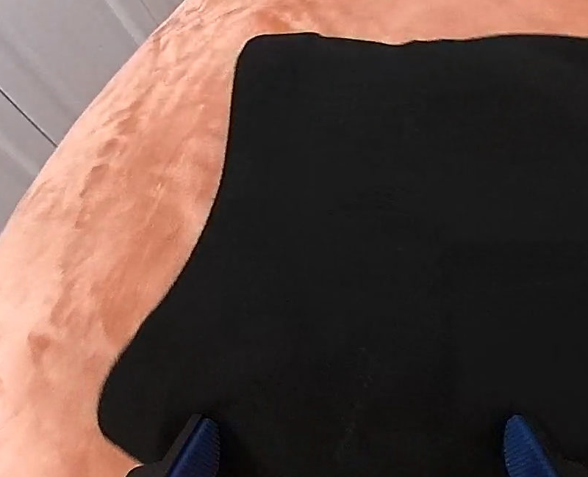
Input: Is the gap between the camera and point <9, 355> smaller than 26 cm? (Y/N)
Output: Y.
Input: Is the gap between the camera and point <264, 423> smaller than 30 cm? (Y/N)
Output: Y.
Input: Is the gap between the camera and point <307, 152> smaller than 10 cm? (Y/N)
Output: N.
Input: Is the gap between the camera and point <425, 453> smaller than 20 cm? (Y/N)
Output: Y.
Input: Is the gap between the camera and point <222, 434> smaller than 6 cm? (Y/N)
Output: N.
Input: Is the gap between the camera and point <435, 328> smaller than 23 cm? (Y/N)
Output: Y.
